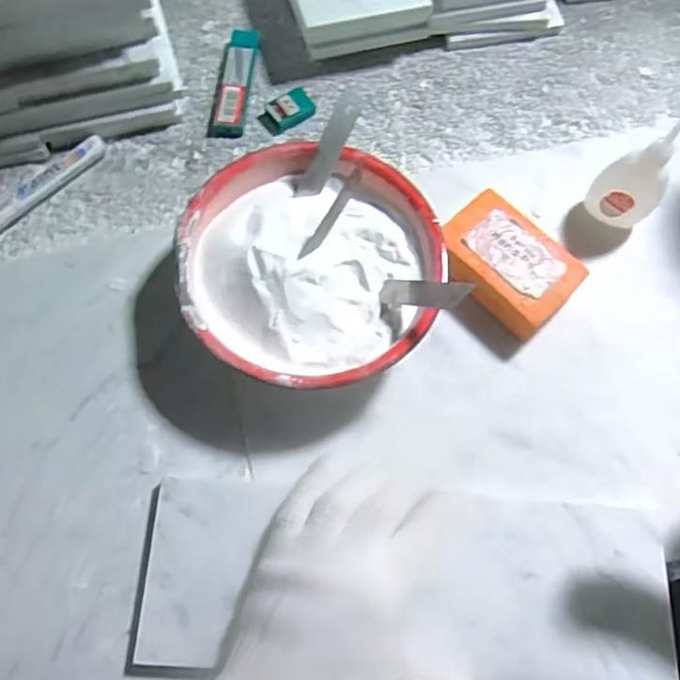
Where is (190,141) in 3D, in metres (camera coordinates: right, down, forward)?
(-0.117, -0.155, 0.485)

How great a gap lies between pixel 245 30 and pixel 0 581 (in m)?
0.450

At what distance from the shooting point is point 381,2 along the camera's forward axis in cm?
48.6

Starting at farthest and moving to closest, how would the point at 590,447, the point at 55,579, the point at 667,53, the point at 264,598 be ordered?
the point at 667,53, the point at 590,447, the point at 55,579, the point at 264,598

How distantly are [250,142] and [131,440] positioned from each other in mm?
245

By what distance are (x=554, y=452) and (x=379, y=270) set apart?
0.529ft

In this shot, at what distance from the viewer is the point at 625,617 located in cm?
35.5

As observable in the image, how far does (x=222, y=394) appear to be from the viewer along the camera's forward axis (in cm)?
40.3

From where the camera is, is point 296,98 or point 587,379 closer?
point 587,379

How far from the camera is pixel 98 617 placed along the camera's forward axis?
0.356m

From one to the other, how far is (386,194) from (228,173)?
10.5cm

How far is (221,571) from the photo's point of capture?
1.173 feet

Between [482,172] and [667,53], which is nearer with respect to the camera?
[482,172]

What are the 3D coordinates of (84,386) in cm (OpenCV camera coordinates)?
(-16.5, 3.0, 40.0)

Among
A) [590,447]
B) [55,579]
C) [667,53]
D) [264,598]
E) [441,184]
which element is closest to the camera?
[264,598]

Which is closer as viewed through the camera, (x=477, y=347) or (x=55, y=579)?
(x=55, y=579)

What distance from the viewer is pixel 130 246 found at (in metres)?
0.443

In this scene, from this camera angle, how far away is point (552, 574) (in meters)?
0.361

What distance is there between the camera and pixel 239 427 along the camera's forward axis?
1.305 ft

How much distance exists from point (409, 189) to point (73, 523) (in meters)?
0.296

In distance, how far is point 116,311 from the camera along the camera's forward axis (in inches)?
16.56

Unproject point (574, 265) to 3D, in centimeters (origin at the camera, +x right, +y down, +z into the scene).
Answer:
(15.7, -5.0, 41.6)

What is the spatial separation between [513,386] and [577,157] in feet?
0.653
